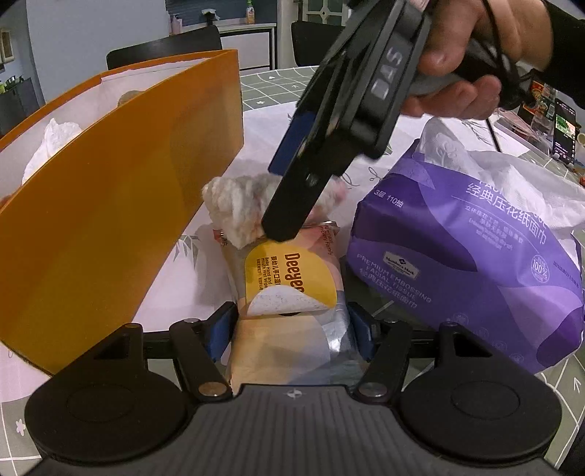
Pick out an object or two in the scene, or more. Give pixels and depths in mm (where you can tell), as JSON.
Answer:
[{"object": "pale tablecloth", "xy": [227, 175]}, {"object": "orange box", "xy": [109, 227], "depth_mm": 117}, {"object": "purple tissue pack", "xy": [464, 264], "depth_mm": 100}, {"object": "fluffy pink-and-white knitted cloth", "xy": [234, 208], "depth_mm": 139}]

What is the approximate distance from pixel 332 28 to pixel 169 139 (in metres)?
0.743

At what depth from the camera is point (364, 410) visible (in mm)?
51

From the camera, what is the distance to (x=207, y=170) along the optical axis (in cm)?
21.9

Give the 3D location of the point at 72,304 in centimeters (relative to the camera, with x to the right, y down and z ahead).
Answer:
(-10.4, 2.9, 9.6)

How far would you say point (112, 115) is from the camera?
9.9 cm

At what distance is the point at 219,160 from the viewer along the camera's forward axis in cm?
23.8

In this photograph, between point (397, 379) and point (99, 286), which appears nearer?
point (397, 379)

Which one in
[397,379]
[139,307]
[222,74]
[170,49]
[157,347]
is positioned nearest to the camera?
[397,379]

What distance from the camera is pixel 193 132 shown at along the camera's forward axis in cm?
18.0

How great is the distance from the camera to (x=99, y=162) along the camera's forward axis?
0.101 m

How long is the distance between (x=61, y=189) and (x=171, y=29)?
227.4 cm

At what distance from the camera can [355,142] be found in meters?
0.085

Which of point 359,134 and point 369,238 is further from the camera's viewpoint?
point 369,238

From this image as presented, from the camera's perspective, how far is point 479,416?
4.0 cm

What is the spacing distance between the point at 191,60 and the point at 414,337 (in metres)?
0.298

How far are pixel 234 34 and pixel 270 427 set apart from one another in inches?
82.37

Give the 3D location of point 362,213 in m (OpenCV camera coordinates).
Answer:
(0.034, -0.015, 0.130)
